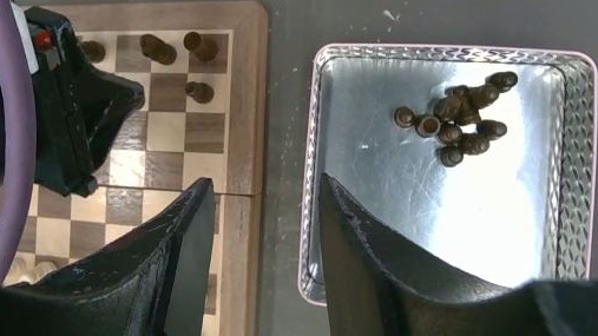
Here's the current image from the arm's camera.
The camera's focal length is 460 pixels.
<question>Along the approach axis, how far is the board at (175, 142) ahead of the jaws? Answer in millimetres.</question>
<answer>Something like 132 mm.</answer>
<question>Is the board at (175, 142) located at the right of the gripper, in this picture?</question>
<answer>no</answer>
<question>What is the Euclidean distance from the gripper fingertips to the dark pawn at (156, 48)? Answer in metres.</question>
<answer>Around 0.206 m, I'd say.</answer>
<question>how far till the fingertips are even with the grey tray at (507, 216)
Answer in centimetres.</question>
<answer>Around 7.5 cm to go.</answer>
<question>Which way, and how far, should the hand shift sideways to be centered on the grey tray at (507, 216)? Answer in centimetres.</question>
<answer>Close to 16.4 cm right.</answer>
